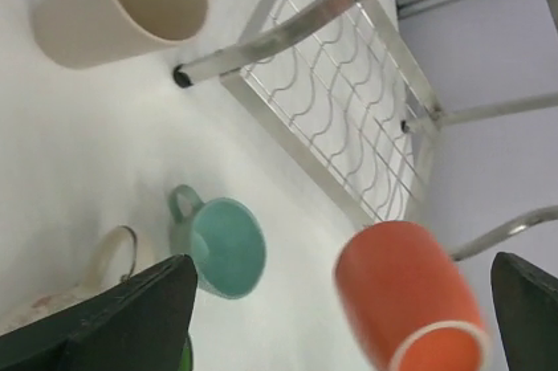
- Which side edge of the image is the green-lined mug located at (220, 233) not nearer to than the orange mug located at (408, 302), left or right?
- Right
- To place a cup beside the green-lined mug located at (220, 233) on the side away from the orange mug located at (408, 302), should it go right or left of the green-lined mug located at (220, 233) in the image?
- Left
- With one ping from a sonar on the camera, would it pick up the echo off the green-lined mug located at (220, 233) after the one off the orange mug located at (408, 302)?
- Yes
- Is it true that the orange mug located at (408, 302) is closer to the camera than the green-lined mug located at (220, 233)?
- Yes
